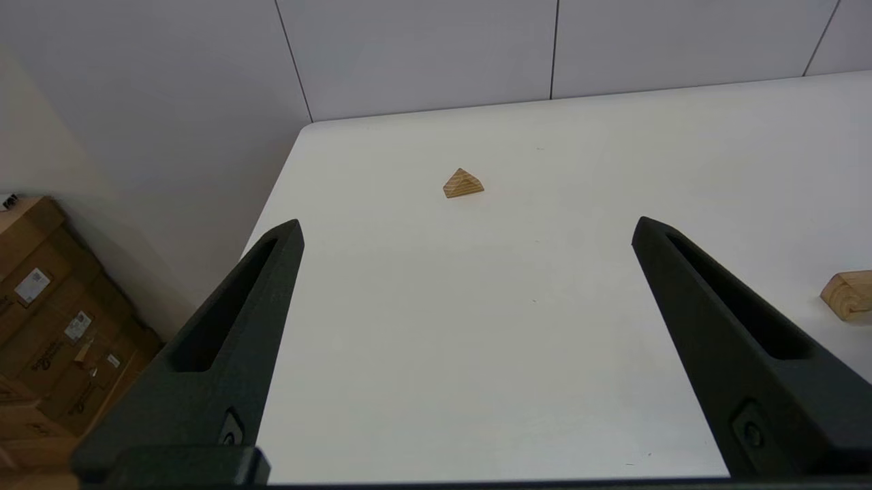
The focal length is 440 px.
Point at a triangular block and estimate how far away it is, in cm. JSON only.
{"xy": [462, 184], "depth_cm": 54.5}
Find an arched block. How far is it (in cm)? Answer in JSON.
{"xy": [848, 294], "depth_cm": 35.8}
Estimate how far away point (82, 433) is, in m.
0.963
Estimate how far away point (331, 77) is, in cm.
67.6
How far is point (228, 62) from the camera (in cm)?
65.8
